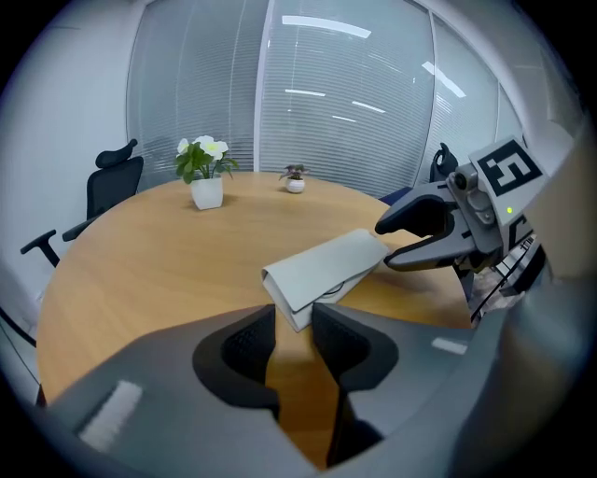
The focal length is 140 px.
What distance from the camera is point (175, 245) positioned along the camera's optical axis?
17.6 centimetres

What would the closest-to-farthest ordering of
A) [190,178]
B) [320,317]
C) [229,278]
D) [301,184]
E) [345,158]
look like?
1. [320,317]
2. [229,278]
3. [190,178]
4. [301,184]
5. [345,158]

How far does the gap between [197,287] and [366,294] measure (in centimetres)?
18.5

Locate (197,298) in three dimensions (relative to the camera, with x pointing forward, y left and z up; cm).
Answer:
(11.8, 9.7, -6.1)

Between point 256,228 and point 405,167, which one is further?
point 405,167

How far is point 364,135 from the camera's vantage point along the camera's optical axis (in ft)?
2.238

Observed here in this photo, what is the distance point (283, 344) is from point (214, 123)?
1.030 m

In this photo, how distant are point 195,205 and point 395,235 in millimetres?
474

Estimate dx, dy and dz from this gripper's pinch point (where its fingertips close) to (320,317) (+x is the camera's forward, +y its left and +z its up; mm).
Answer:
(-17, -11, -5)

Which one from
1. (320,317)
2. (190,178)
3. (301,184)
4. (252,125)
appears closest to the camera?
(320,317)

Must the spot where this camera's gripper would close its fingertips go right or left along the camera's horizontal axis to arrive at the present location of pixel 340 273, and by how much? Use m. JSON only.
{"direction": "right", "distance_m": 0.039}

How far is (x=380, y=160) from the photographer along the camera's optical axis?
0.759m

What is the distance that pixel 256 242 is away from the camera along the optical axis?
0.205 meters

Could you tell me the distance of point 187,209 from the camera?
0.908ft

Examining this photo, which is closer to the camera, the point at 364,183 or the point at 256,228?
the point at 256,228

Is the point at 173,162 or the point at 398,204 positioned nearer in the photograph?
the point at 398,204

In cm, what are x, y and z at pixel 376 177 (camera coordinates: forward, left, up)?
(82.5, -54.6, 39.7)

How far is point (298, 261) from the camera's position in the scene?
0.138 meters

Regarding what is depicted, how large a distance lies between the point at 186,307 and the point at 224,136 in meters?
0.925

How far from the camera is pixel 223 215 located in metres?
0.268

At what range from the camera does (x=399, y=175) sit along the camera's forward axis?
0.807 metres

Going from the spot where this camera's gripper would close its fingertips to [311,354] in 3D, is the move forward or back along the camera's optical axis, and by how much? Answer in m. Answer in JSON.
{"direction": "back", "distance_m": 0.020}

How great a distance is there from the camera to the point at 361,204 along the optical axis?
0.426m

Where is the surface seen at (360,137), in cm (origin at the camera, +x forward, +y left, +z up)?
(69.0, -39.1, 59.2)

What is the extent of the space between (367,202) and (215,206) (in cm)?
48.0

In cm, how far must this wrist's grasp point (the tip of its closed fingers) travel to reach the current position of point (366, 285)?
8.9

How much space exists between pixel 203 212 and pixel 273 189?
0.831 feet
